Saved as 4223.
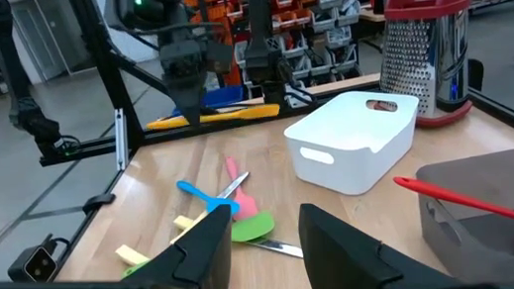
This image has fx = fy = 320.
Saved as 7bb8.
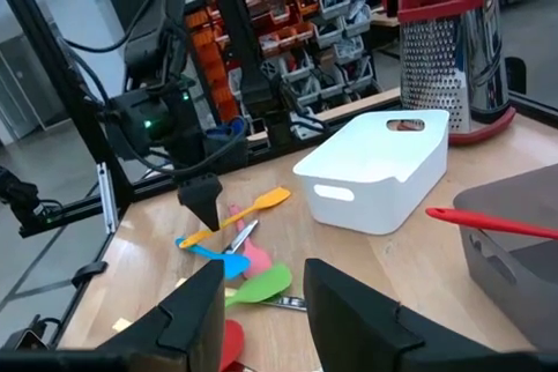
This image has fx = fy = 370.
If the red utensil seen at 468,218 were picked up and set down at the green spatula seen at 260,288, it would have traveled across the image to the left.
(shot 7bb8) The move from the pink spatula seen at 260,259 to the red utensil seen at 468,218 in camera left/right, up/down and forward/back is 5.6 inches right, 2.3 inches up and 8.1 inches back.
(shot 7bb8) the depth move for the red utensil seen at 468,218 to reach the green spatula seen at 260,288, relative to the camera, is farther
